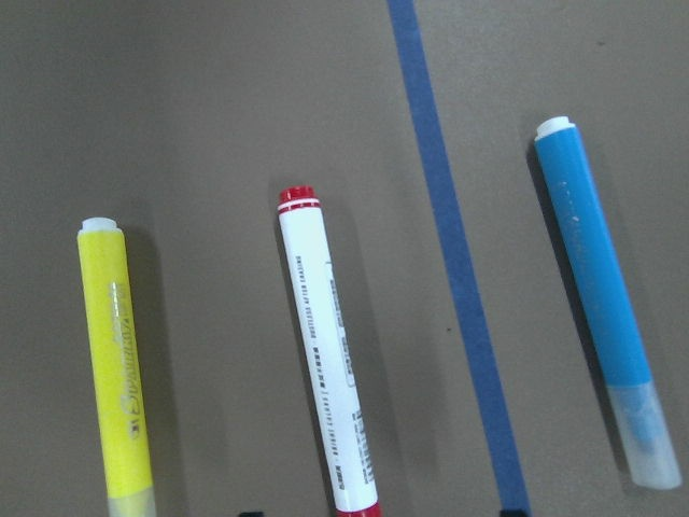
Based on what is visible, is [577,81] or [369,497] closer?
[369,497]

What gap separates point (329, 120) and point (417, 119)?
0.110 feet

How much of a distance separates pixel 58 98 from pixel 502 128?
0.174 meters

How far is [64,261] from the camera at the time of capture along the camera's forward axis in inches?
7.53

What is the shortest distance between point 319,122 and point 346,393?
102 mm

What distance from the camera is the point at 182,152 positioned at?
19.4 centimetres

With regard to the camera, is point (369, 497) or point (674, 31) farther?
point (674, 31)

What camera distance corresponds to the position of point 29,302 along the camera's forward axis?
0.190 metres

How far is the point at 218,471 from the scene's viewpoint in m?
0.184

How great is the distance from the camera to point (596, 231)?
17.3cm

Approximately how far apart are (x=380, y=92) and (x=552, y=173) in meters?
0.071

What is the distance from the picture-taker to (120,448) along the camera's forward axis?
0.172 m

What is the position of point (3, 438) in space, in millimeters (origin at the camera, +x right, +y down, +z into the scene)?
(-128, 67, 186)

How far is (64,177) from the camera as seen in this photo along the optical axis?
19.4 centimetres

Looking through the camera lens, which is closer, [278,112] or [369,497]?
[369,497]

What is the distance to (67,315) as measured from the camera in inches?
7.47

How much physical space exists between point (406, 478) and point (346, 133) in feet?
0.430

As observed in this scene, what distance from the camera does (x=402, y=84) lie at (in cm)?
19.3

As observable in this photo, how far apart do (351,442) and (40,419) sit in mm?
117

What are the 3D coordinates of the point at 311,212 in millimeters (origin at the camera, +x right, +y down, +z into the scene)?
(-12, -17, 178)

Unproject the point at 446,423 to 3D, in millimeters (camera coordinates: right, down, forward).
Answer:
(37, 60, 183)
